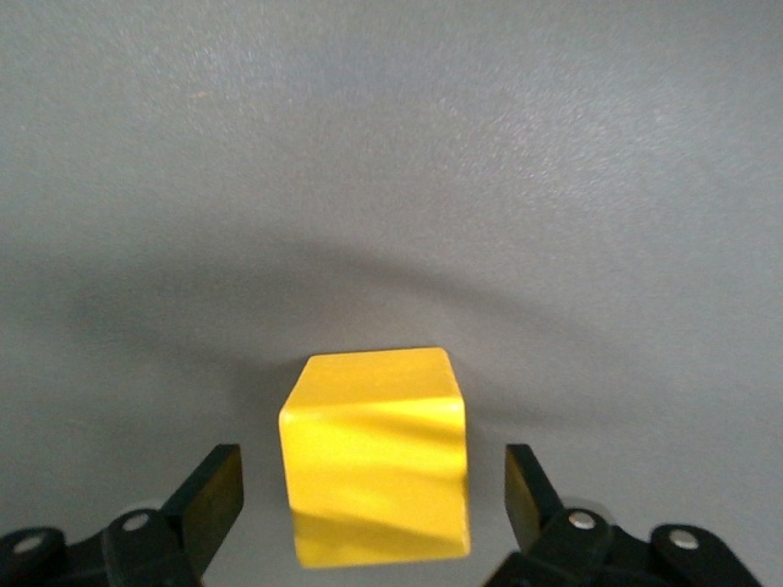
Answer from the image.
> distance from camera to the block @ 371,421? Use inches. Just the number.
4.9
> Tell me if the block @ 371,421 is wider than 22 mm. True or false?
True
